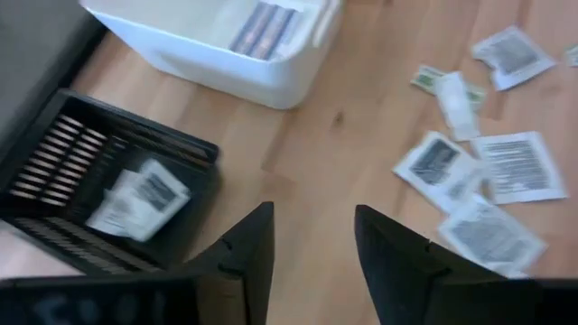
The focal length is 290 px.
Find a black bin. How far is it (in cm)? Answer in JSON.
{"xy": [87, 140], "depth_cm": 26.3}
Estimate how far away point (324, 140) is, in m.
0.256
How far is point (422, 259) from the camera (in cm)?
6.6
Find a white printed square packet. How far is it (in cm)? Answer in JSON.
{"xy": [517, 59], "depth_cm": 25.5}
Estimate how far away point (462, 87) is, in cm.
25.2
